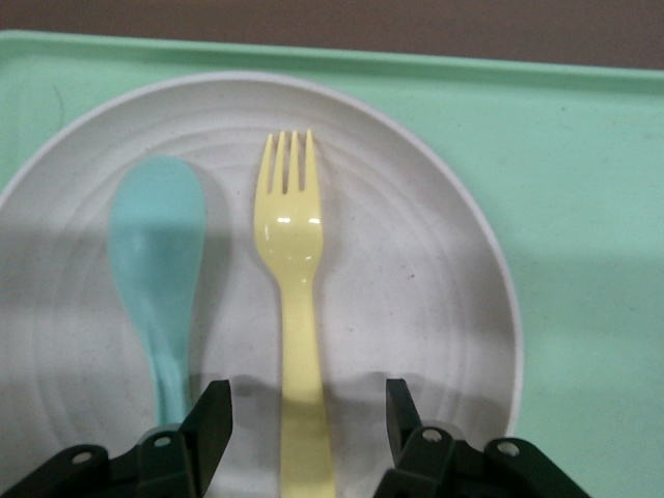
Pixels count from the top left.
The camera sees the teal spoon located at (159, 260) at a depth of 5.8 in.
The camera sees the tray located at (581, 208) at a depth of 6.3 in.
The camera sees the surface at (148, 361) at a depth of 6.2 in.
The camera sees the plate located at (415, 281) at a depth of 6.3 in.
